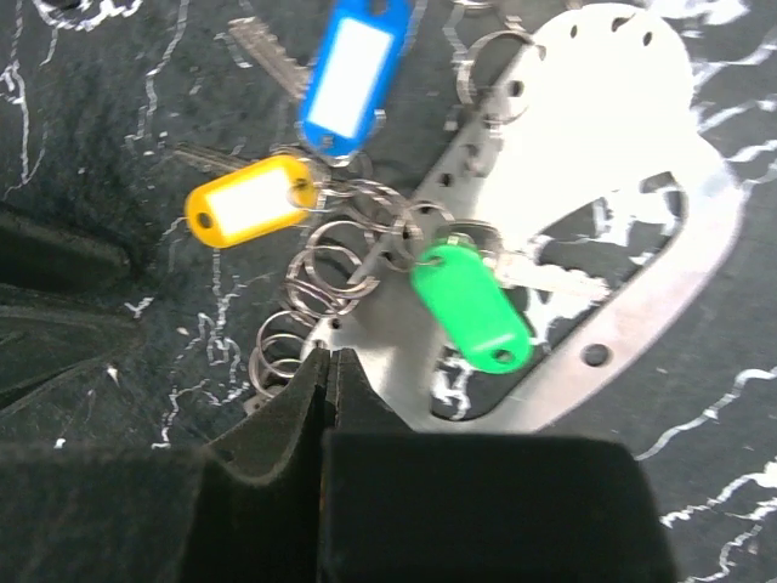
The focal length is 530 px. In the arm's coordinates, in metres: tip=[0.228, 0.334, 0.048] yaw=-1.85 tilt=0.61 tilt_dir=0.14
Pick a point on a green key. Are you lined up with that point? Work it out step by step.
Green key: at (454, 284)
Going straight down, the gripper lands at: (360, 319)
Error right in the image ≈ 0.031 m
Error up in the image ≈ 0.017 m
Image right, in the arm's axes = (cos(yaw), sin(yaw)) = (cos(-1.85), sin(-1.85)) = (-0.276, -0.961)
Image up, in the arm's axes = (-sin(yaw), cos(yaw)) = (0.961, -0.276)
Move = error right × image right + error up × image up = 0.031 × (-0.276, -0.961) + 0.017 × (0.961, -0.276) = (0.008, -0.034) m
Target = tip + move = (0.228, 0.334) + (0.008, -0.034) = (0.236, 0.300) m
Distance to move = √(0.008² + (-0.034)²) = 0.035 m
Lined up (within 0.02 m)? 0.035 ≥ 0.02, so no
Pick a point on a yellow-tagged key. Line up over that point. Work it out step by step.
Yellow-tagged key: at (251, 203)
Going straight down, the gripper lands at: (360, 319)
Error right in the image ≈ -0.035 m
Error up in the image ≈ 0.039 m
Image right, in the arm's axes = (cos(yaw), sin(yaw)) = (cos(-1.85), sin(-1.85)) = (-0.276, -0.961)
Image up, in the arm's axes = (-sin(yaw), cos(yaw)) = (0.961, -0.276)
Move = error right × image right + error up × image up = -0.035 × (-0.276, -0.961) + 0.039 × (0.961, -0.276) = (0.047, 0.023) m
Target = tip + move = (0.228, 0.334) + (0.047, 0.023) = (0.275, 0.357) m
Distance to move = √(0.047² + 0.023²) = 0.052 m
Lined up before moving (within 0.02 m)? 0.052 ≥ 0.02, so no
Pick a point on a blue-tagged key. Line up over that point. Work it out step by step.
Blue-tagged key: at (366, 35)
Going straight down, the gripper lands at: (360, 319)
Error right in the image ≈ 0.003 m
Error up in the image ≈ 0.086 m
Image right, in the arm's axes = (cos(yaw), sin(yaw)) = (cos(-1.85), sin(-1.85)) = (-0.276, -0.961)
Image up, in the arm's axes = (-sin(yaw), cos(yaw)) = (0.961, -0.276)
Move = error right × image right + error up × image up = 0.003 × (-0.276, -0.961) + 0.086 × (0.961, -0.276) = (0.082, -0.027) m
Target = tip + move = (0.228, 0.334) + (0.082, -0.027) = (0.310, 0.307) m
Distance to move = √(0.082² + (-0.027)²) = 0.086 m
Lined up before moving (within 0.02 m)? 0.086 ≥ 0.02, so no
